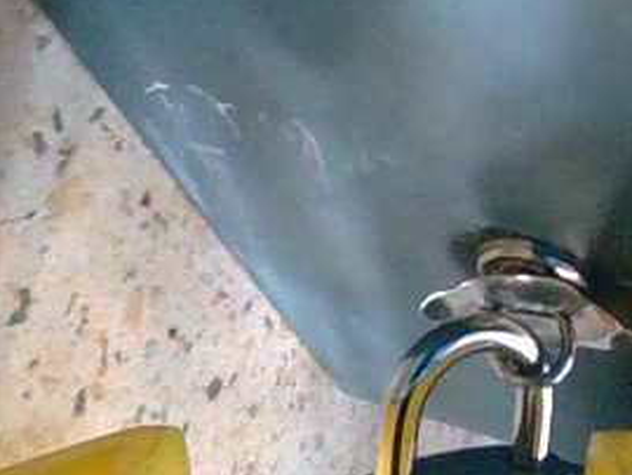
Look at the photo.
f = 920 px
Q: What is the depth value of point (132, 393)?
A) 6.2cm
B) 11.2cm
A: B)
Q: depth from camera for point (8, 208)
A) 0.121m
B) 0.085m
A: B)
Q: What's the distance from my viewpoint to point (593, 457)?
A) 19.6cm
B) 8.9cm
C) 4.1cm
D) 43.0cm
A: B)
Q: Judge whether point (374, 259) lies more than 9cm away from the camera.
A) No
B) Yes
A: B)
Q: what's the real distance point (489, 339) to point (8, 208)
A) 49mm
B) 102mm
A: A)
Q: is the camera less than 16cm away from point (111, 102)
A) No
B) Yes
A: B)
